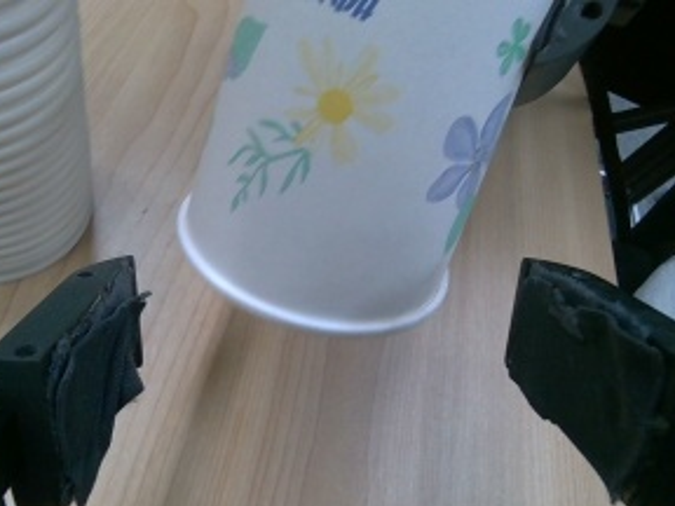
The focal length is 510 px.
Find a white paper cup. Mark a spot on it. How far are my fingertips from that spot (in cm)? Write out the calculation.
Where the fingertips would meet: at (319, 290), depth: about 11.2 cm
White paper cup: at (371, 85), depth: about 8.2 cm
Ahead = object depth - fingertip depth = 8.2 - 11.2 = -3.0 cm
Right of the fingertips: about 0.6 cm
Down from the fingertips: about -3.4 cm
Total distance = sqrt(ahead^2 + right^2 + down^2) = sqrt((-3.0)^2 + 0.6^2 + (-3.4)^2) = 4.6 cm
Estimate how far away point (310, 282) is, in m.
0.102
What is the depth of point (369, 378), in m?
0.191
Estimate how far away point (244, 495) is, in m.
0.160
